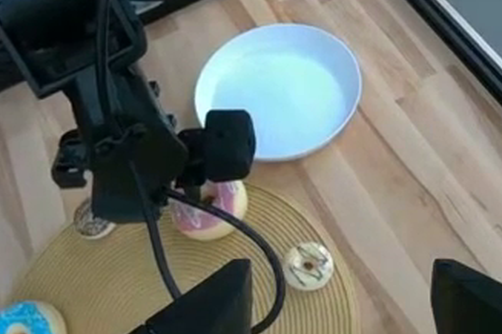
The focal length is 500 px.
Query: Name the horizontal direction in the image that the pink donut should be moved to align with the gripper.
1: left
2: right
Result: 2
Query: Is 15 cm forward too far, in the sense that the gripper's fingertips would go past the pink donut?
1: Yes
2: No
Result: 2
